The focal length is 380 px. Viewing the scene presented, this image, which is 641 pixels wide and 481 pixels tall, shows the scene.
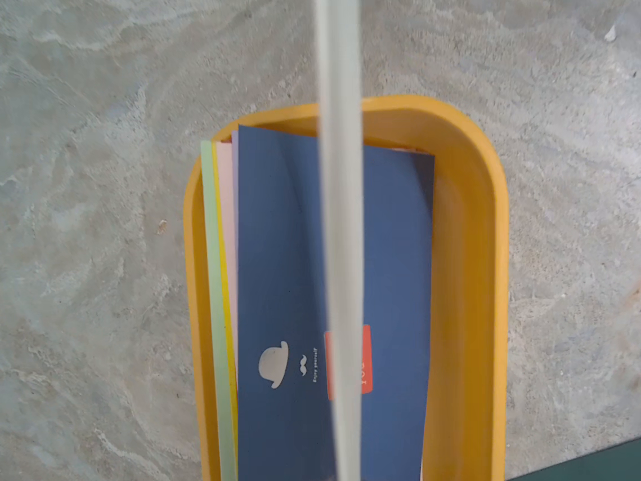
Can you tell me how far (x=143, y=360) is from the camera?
30.4cm

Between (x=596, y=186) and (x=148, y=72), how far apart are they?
0.991ft

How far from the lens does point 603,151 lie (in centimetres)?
20.0

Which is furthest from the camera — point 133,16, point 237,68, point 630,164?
point 133,16

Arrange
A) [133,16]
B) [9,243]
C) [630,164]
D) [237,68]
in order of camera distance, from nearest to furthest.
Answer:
[630,164]
[237,68]
[133,16]
[9,243]

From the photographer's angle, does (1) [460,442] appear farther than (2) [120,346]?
No

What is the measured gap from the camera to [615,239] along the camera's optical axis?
19.7 centimetres

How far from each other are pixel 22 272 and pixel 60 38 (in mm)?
174

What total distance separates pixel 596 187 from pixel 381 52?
147mm

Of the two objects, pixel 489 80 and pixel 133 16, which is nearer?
pixel 489 80

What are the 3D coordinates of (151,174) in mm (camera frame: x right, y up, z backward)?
(-121, 43, -298)

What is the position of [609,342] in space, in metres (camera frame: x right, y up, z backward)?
(0.168, -0.055, -0.197)

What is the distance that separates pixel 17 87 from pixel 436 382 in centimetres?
37.6

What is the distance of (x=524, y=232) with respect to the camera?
0.21m

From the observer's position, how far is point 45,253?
0.33 meters

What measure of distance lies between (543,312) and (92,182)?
0.33 meters

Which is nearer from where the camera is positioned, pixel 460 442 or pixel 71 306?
pixel 460 442

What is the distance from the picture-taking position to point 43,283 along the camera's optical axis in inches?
13.16

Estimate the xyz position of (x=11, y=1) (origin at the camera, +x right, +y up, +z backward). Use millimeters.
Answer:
(-229, 165, -334)

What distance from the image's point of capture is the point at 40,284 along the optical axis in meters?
0.34

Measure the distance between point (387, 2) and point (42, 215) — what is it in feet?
0.98

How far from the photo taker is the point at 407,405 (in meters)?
0.21

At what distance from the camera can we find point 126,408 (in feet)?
1.02
